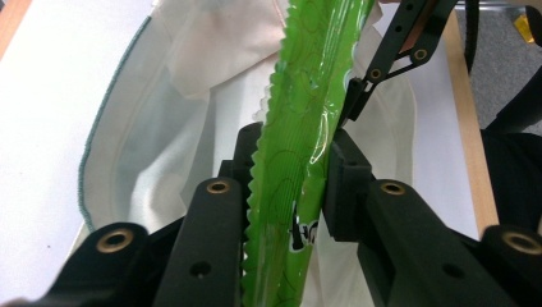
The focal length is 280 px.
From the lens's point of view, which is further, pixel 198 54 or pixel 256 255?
pixel 198 54

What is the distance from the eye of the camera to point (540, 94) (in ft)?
1.268

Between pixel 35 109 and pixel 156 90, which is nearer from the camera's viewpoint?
pixel 156 90

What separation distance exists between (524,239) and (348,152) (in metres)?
0.045

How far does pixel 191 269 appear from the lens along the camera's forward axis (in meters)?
0.052

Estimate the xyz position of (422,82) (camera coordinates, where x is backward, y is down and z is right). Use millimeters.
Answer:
(-295, -76, 162)

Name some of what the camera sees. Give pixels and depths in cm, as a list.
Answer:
- packet [307,128]: 8.4 cm

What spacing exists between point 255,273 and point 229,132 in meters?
0.205

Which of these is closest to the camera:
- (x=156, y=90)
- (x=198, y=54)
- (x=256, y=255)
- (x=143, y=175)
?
(x=256, y=255)

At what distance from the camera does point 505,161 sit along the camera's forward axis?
0.360 meters

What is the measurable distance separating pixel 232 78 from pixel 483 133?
0.391 metres

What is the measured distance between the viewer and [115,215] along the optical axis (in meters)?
0.158

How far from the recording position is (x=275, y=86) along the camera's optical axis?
7.9cm

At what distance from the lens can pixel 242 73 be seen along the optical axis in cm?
29.4

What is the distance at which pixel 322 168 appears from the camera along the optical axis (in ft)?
0.284

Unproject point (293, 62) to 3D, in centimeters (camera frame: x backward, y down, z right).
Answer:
(-7.9, -2.6, 0.6)

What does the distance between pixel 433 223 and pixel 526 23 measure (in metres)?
1.514

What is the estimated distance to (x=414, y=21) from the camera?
134mm
